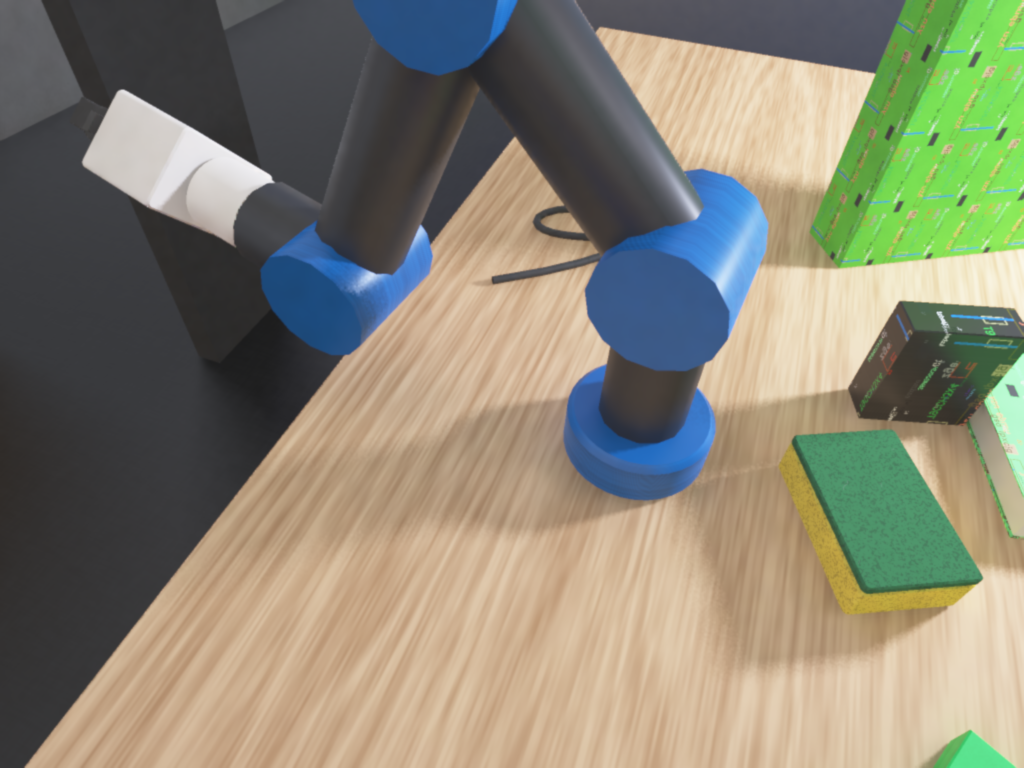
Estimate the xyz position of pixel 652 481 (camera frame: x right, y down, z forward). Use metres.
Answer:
(0.082, 0.057, 0.397)

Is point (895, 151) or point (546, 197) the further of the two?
point (546, 197)

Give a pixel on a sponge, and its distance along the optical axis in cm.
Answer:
(876,523), 37.3 cm

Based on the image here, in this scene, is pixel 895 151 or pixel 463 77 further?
pixel 895 151

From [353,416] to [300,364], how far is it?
1.100m

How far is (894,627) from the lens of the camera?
366 mm

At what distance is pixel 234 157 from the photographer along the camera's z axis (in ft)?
1.457

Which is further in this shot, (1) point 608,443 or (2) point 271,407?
(2) point 271,407

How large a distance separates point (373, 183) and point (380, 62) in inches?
2.25

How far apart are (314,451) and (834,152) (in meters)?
0.613

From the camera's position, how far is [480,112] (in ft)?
7.578

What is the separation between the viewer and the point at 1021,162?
529mm

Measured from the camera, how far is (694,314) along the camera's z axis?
306 millimetres

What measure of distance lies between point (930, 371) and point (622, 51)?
62.5cm

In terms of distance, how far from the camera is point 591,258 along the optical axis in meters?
0.568

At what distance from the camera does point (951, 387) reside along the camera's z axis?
17.19 inches

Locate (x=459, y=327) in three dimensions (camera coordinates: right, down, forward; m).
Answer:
(-0.040, -0.043, 0.516)

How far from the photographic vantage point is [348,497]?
1.350ft
